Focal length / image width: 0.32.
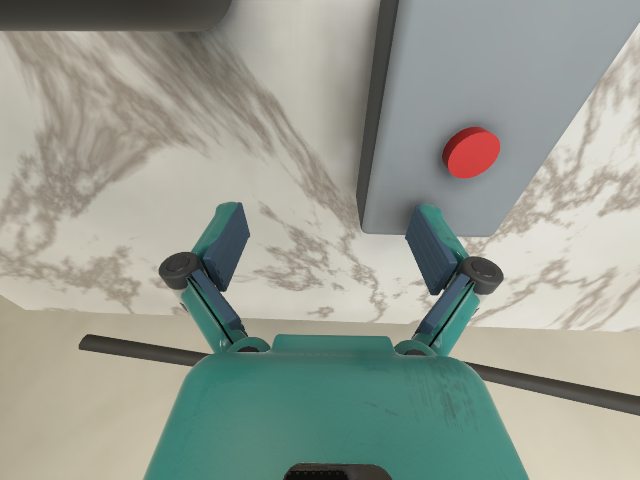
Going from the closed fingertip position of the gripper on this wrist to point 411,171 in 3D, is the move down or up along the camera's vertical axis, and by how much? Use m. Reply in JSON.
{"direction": "up", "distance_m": 0.025}

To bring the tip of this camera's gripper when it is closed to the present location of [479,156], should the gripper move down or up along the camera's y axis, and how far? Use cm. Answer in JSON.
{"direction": "up", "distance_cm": 2.7}

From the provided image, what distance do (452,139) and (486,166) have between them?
2.1 cm

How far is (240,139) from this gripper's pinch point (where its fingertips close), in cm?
9.0

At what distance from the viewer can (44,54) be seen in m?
0.134

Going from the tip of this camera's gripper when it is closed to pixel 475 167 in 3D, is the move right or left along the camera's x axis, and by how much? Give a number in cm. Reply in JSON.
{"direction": "right", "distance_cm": 7.1}

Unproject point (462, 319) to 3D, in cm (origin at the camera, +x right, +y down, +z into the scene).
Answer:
(5.2, 2.9, 8.3)

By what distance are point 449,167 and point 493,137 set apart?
0.065ft

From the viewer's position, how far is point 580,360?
27.59 inches

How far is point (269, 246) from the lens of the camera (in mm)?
234

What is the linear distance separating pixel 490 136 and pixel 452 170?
0.063 ft

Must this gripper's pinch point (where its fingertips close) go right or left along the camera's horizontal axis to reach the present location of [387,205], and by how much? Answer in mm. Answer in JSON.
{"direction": "right", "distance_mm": 36}

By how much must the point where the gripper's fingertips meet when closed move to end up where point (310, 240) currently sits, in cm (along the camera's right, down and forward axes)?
(-1.4, 1.3, 9.0)

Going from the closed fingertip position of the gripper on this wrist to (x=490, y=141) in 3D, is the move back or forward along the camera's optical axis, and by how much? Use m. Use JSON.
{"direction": "back", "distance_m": 0.034}

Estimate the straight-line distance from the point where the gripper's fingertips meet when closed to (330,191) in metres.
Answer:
0.060

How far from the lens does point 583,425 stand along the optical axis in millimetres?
585

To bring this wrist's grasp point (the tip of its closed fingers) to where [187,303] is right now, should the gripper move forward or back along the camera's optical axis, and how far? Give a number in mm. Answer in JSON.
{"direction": "back", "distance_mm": 47}

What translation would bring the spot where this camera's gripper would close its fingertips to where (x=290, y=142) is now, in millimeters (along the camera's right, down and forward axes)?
(-26, -58, 27)

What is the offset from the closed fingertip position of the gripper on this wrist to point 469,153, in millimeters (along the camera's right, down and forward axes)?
(65, -28, -30)

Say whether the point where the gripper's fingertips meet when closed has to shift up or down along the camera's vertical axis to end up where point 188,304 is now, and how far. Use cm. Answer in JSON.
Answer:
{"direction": "down", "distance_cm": 3.7}
